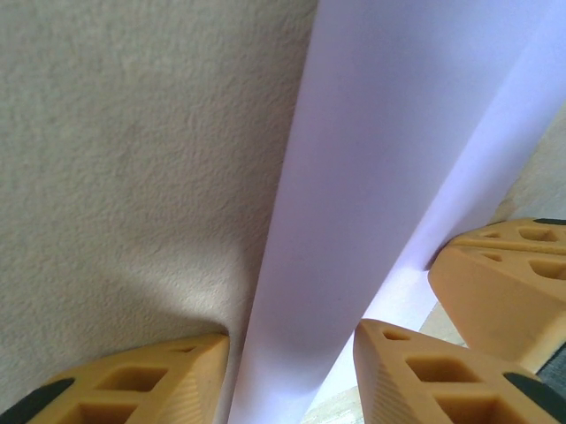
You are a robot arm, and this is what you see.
Prompt: Give me the range from the camera to the paper at (398, 132). Answer in inches. Leave out the unit.
Response: 2.0

Prompt: Is pixel (478, 354) set back farther from the camera than pixel (444, 324)?
Response: no

Prompt: What's the camera's distance to pixel (543, 334), in inches? Leave out the unit.
Response: 3.3

Prompt: what depth is pixel (113, 138) at
Answer in inches. Leave out the unit.
Response: 1.9

Prompt: Is pixel (487, 251) further away from the camera than pixel (130, 143)?
Response: yes

Prompt: Work out how far pixel (202, 329) is from the camera's viewpoint. Answer in inches. Leave out the unit.
Response: 3.3

